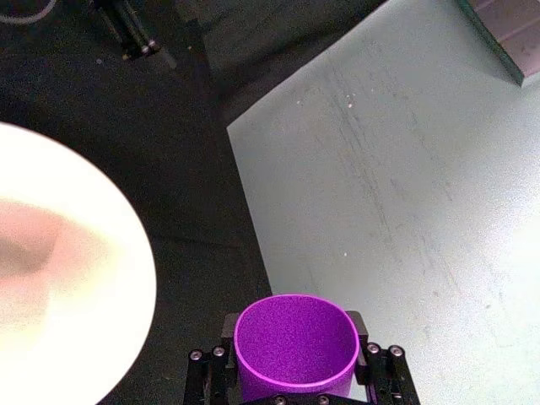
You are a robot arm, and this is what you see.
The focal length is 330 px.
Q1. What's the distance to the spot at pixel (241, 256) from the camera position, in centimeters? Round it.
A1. ~44 cm

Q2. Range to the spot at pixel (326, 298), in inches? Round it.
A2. ~28 in

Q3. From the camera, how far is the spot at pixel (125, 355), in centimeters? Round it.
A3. ~16 cm

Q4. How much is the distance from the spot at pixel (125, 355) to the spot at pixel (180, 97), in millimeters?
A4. ~394 mm

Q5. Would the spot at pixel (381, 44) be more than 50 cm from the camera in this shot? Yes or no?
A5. yes

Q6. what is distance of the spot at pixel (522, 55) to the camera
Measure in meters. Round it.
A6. ~0.60 m

